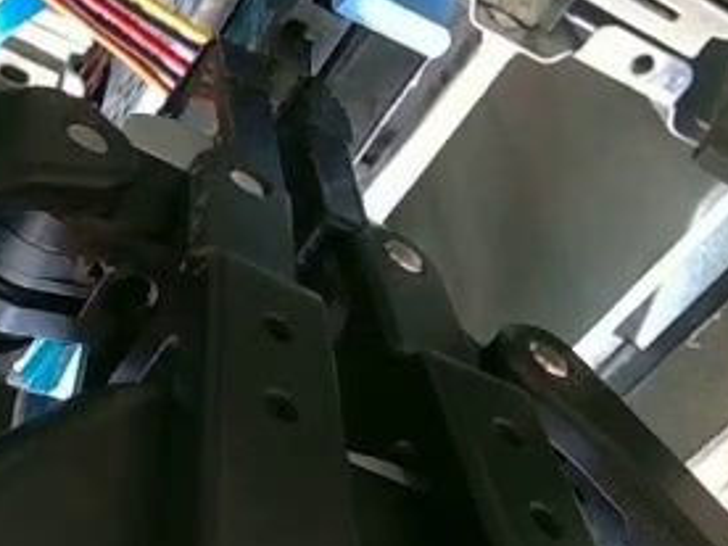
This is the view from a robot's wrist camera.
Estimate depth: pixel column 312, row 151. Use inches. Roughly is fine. Around 6 in
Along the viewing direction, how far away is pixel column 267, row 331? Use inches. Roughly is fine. Around 4 in
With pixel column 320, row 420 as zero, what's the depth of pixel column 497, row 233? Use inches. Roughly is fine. Around 7 in
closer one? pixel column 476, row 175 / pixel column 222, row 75 Pixel column 222, row 75
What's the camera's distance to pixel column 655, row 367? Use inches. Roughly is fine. Around 7 in
